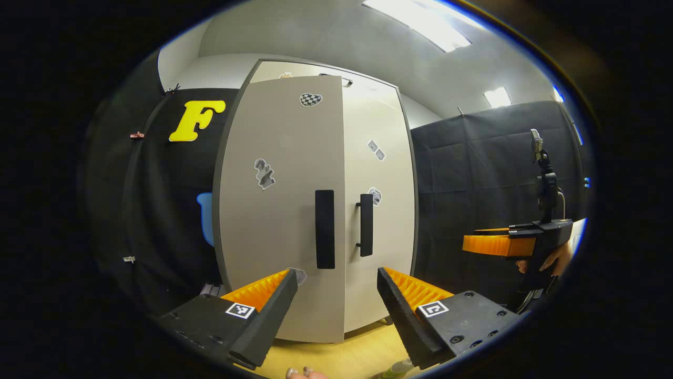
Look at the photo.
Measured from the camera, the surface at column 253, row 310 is 6.1 cm away.
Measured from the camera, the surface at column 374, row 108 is 46.0 cm away.
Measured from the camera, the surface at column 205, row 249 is 57.1 cm away.
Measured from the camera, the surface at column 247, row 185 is 23.8 cm away.
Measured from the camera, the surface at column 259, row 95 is 25.0 cm away.
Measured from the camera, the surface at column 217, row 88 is 62.1 cm away.
